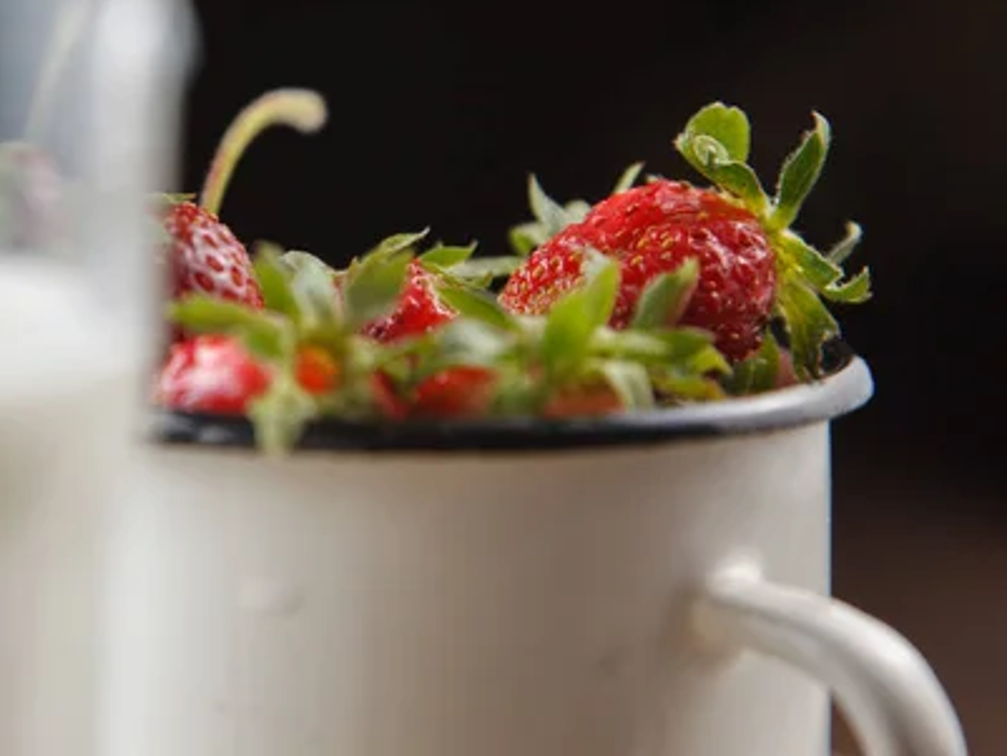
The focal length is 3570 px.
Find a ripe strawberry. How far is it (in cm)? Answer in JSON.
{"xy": [714, 242], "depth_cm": 40.9}
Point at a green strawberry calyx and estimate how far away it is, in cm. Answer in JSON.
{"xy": [581, 345], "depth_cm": 37.1}
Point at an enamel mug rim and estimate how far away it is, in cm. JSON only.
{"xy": [556, 430], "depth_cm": 36.4}
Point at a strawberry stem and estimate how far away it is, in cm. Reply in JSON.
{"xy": [252, 126], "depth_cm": 43.2}
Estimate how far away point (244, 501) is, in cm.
37.1
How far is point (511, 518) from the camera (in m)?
0.368
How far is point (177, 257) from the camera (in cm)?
40.2
